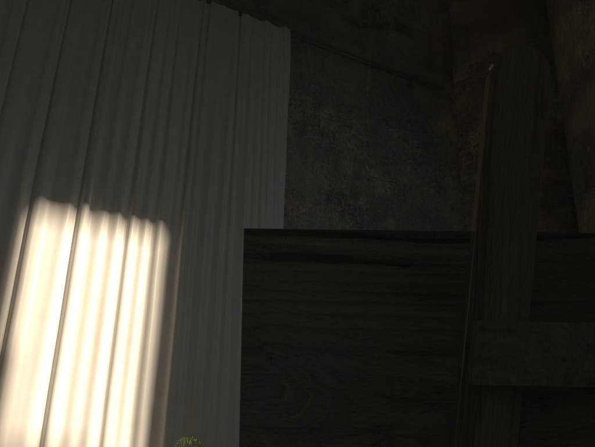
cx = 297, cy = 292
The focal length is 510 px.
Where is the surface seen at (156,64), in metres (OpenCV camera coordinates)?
(-2.22, -3.57, 8.03)

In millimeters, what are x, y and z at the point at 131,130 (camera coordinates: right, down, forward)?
(-2462, -2400, 7551)

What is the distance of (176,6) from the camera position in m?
8.44

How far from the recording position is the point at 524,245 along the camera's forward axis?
0.39 meters

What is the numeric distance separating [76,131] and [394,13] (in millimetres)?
7371

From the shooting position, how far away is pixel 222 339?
288 inches

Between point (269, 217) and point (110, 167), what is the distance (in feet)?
8.07

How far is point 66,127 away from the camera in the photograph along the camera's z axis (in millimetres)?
7198

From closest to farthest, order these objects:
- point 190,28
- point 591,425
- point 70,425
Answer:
point 591,425 < point 70,425 < point 190,28

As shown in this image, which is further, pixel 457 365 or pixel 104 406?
pixel 104 406

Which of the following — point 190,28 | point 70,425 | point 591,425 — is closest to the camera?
point 591,425

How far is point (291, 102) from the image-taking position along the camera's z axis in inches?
361

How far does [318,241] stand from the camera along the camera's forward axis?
0.41m

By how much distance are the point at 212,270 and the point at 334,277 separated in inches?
286

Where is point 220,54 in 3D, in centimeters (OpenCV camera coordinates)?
(-130, -401, 860)

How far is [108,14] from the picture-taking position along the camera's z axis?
26.0ft

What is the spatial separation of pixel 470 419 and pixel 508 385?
4 centimetres

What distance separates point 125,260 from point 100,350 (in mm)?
1273

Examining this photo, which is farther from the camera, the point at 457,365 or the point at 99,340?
the point at 99,340

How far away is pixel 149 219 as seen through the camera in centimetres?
736

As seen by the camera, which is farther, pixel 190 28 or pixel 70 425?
pixel 190 28

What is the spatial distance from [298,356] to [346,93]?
1018 cm

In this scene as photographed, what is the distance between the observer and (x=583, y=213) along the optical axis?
26.8ft
